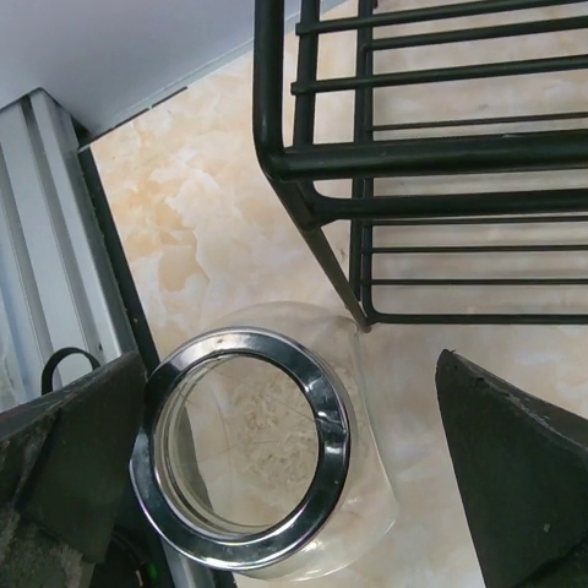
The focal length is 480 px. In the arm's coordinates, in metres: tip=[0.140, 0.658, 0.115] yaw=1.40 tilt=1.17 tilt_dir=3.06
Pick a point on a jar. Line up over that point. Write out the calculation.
Jar: at (260, 478)
Going straight down, the gripper lands at: (293, 363)
Gap right in the picture ≈ -0.039 m
Gap up in the picture ≈ -0.042 m
Picture right, in the arm's axes = (cos(yaw), sin(yaw)) = (cos(1.40), sin(1.40)) = (0.170, 0.985)
Picture up, in the arm's axes = (-sin(yaw), cos(yaw)) = (-0.985, 0.170)
Move = gap right · picture right + gap up · picture up = -0.039 · (0.170, 0.985) + (-0.042) · (-0.985, 0.170) = (0.035, -0.046) m
New position = tip + move = (0.140, 0.658) + (0.035, -0.046) = (0.175, 0.612) m
Distance to move = √(0.035² + (-0.046)²) = 0.058 m
Already lined up (within 0.02 m)? 0.058 ≥ 0.02, so no
